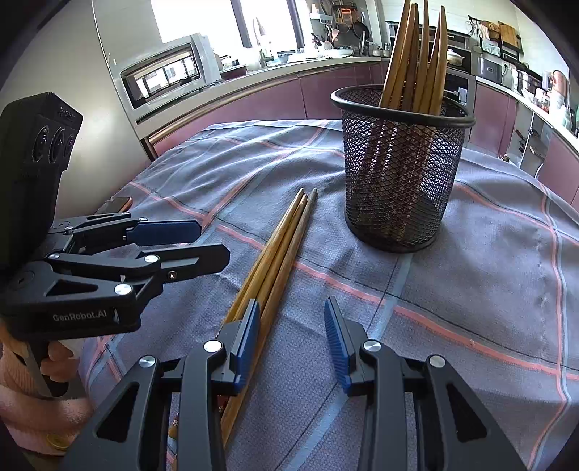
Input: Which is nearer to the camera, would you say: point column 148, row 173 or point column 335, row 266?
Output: point column 335, row 266
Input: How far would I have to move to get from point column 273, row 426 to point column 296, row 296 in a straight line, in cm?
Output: 8.0 cm
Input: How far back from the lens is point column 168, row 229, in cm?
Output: 14.9 cm
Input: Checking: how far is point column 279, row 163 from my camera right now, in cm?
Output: 23.5 cm
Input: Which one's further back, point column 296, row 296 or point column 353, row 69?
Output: point column 353, row 69
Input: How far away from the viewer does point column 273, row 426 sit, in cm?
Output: 8.9 cm
